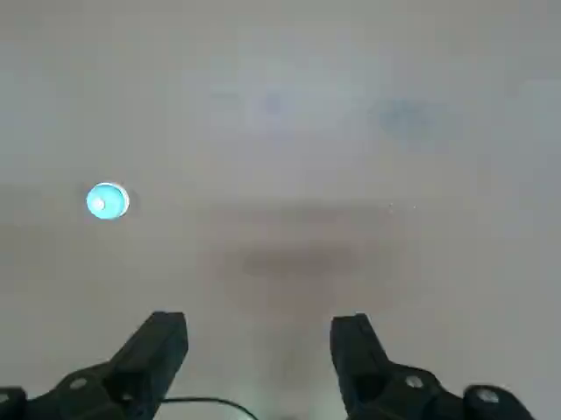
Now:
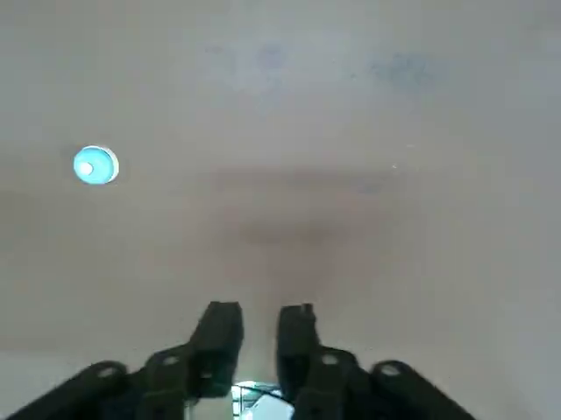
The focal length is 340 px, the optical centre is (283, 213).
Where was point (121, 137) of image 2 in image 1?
[132, 175]
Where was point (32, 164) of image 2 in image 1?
[47, 198]
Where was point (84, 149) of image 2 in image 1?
[97, 186]
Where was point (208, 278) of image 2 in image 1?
[210, 312]
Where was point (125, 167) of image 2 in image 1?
[135, 202]
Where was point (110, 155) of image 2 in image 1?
[122, 191]
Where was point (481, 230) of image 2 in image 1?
[478, 265]
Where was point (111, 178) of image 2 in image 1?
[122, 213]
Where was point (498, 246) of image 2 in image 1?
[495, 281]
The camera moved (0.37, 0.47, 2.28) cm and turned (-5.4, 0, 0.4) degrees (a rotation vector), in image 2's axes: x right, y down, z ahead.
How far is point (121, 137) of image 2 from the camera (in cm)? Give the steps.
In image 1: (132, 175)
Lens distortion: small
Corrected for the turn = (132, 175) rotated by (5.4, 0, -0.4) degrees = (129, 143)
Parallax in x = 129 - 121 = 8 px, too small to triangulate
Depth ≈ 54.1 cm
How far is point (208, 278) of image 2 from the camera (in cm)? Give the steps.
In image 1: (210, 312)
Lens distortion: small
Corrected for the turn = (210, 312) rotated by (5.4, 0, -0.4) degrees = (212, 279)
Parallax in x = 212 - 208 = 4 px, too small to triangulate
Depth ≈ 62.0 cm
